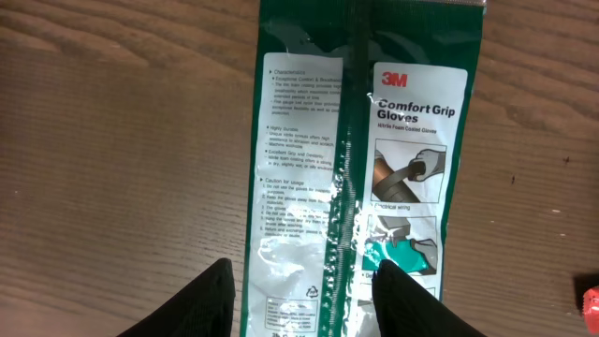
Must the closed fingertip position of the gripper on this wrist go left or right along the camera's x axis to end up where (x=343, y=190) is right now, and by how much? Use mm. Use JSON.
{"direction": "right", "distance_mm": 27}

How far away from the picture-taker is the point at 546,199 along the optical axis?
207mm

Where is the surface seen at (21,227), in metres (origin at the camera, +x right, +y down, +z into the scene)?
(-0.196, 0.041, 0.210)

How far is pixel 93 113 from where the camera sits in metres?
0.20

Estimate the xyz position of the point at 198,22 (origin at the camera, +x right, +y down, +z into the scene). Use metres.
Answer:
(-0.067, -0.095, 0.196)

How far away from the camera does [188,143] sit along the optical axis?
0.20 meters

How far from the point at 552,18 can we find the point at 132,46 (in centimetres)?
27.5

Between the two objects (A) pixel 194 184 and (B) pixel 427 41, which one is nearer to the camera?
(B) pixel 427 41

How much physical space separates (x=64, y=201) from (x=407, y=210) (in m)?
0.23

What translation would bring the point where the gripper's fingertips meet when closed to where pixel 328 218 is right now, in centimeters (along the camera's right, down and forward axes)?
(1.8, -0.2, 9.9)

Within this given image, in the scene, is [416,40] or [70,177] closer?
[416,40]

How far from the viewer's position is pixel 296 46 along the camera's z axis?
7.41 inches

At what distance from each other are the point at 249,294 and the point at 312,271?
0.05 m

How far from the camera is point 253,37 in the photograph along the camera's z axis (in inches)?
7.77

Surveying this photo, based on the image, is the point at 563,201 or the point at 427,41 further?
the point at 563,201

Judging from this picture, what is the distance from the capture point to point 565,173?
0.20 m

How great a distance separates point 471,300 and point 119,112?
276 millimetres

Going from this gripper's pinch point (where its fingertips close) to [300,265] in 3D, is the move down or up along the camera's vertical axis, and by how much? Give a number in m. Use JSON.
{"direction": "down", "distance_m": 0.030}

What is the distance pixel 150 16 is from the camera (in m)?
0.20

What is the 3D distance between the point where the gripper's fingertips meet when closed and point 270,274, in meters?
0.12

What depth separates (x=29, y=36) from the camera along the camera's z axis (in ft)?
0.65

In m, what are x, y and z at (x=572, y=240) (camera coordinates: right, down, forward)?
(0.189, 0.050, 0.210)

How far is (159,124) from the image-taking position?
0.20m

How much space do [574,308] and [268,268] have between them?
219 millimetres

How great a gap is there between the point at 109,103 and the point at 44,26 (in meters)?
0.06
